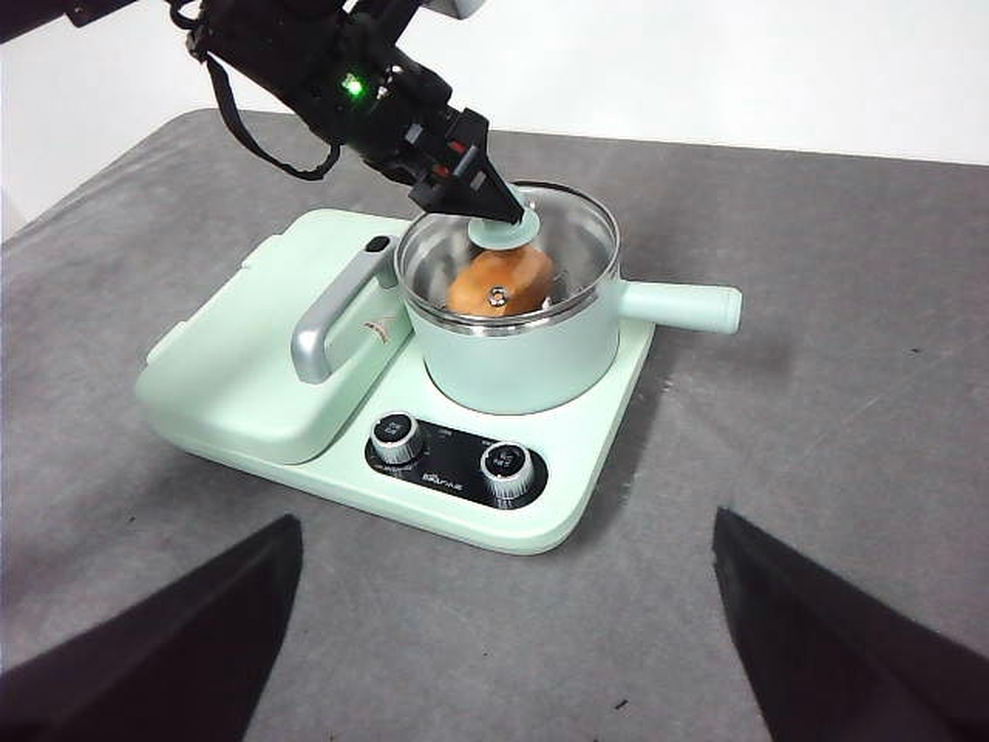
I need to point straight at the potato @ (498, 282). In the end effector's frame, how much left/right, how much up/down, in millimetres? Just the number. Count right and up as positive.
-6, -44
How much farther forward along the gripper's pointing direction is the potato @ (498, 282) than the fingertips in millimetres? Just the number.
357
